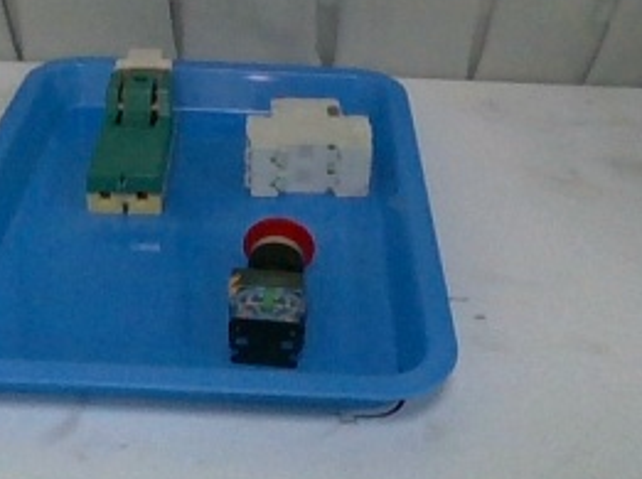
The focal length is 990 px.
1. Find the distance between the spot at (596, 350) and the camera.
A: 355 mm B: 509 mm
B
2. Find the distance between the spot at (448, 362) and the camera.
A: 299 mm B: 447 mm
B
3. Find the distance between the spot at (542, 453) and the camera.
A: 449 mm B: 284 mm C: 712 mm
A
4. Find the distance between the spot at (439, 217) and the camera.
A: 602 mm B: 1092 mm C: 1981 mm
A
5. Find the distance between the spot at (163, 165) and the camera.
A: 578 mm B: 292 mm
A
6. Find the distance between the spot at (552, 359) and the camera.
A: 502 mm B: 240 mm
A
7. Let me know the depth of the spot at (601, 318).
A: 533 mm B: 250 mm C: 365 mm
A
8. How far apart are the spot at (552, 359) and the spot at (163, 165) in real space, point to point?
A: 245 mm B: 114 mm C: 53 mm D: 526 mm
A
